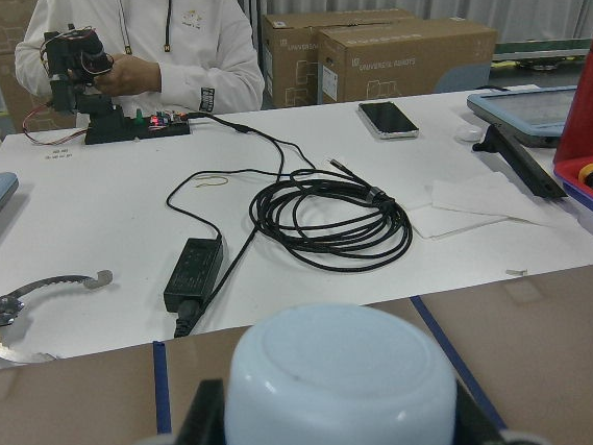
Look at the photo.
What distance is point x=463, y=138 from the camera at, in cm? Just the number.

92.0

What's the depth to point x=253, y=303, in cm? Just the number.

56.4

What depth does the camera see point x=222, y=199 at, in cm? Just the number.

75.2

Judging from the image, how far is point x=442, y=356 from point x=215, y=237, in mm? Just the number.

566

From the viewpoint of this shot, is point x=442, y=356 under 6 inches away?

yes

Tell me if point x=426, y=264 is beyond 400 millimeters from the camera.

yes

